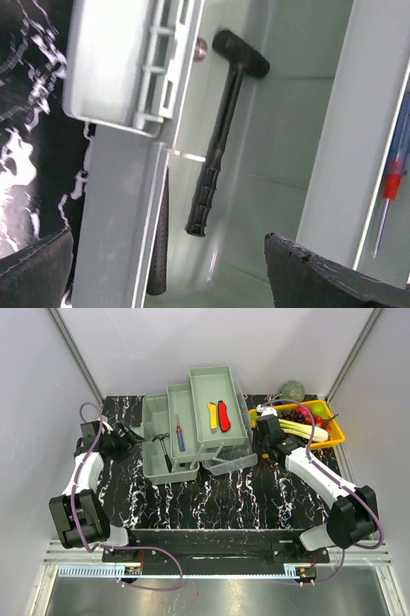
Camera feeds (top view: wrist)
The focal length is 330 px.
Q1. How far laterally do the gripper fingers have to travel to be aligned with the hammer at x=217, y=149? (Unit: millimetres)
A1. 48 mm right

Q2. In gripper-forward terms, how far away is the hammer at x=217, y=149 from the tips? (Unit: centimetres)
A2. 17 cm

